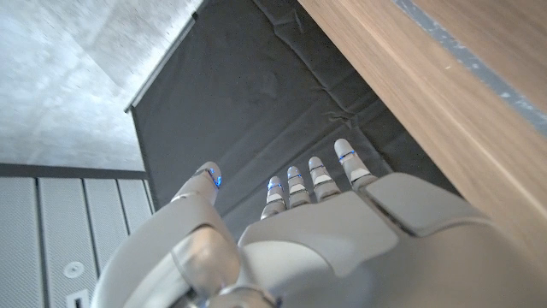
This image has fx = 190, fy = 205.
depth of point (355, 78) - 0.527 metres
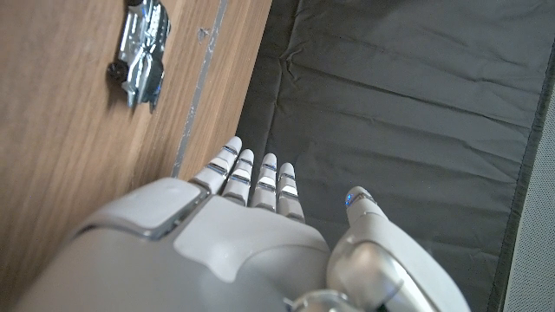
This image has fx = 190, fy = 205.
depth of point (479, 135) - 0.559 metres
